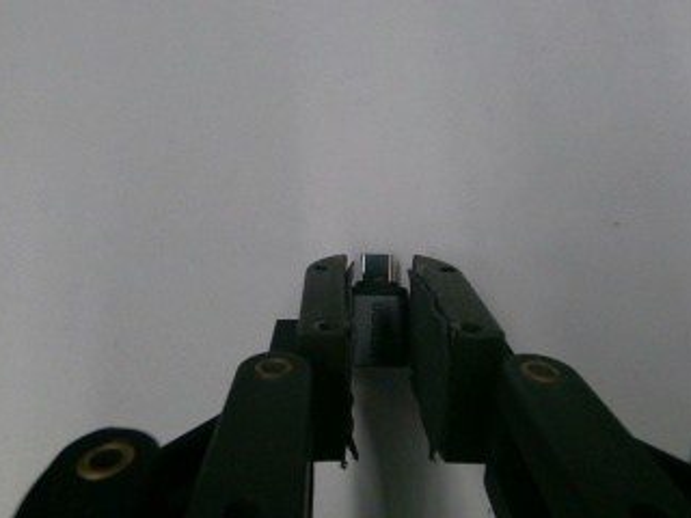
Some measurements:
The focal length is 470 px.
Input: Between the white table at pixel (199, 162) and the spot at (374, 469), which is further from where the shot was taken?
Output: the white table at pixel (199, 162)
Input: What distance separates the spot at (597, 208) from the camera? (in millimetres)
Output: 116 mm
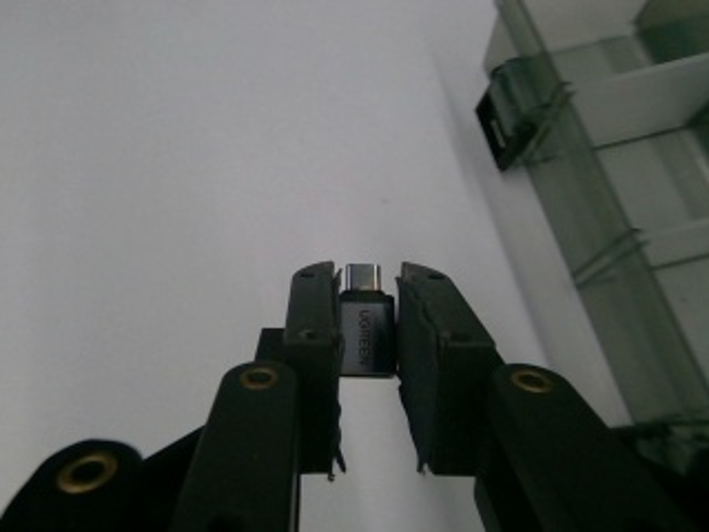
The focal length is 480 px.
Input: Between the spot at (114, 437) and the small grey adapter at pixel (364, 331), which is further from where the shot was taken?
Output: the spot at (114, 437)
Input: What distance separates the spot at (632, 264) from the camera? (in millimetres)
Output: 133 mm
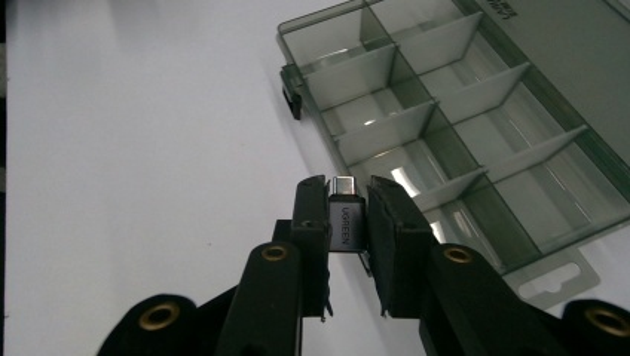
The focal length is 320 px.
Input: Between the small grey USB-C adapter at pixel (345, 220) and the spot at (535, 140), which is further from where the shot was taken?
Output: the spot at (535, 140)
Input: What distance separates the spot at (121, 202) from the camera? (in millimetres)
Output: 223 mm
